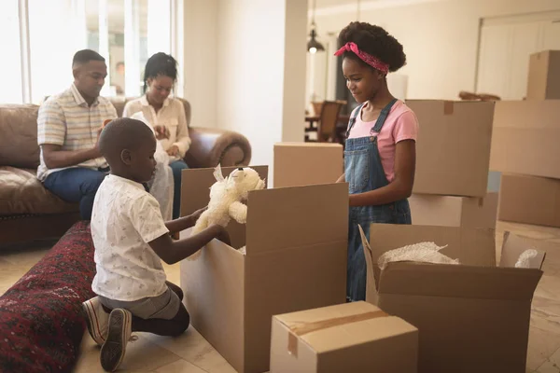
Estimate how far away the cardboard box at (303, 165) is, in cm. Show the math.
Edges: (272, 165), (342, 165)
Actual span ≈ 30.3 cm
Span in the image = 342 - 272 = 70 px
Focal length ≈ 510 px
Depth = focal length × actual span / span in the image = 510 × 30.3 / 70 = 220.8 cm
